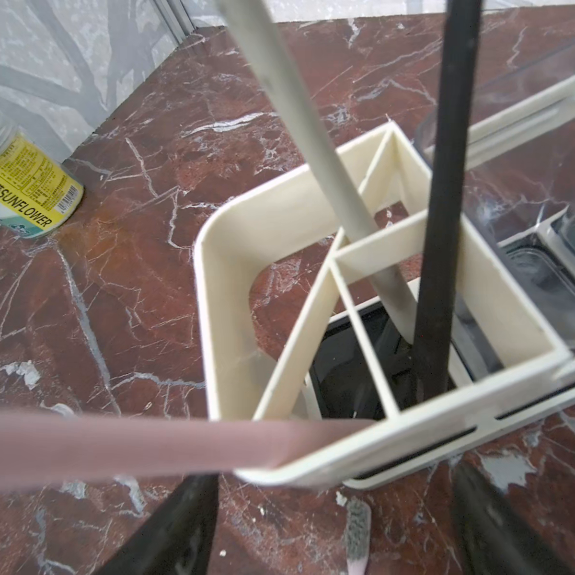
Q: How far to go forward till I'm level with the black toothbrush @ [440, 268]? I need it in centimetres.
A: 1.5
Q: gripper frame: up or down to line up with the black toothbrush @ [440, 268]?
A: up
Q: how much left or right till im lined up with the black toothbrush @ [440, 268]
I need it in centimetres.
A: 2.8 to the right
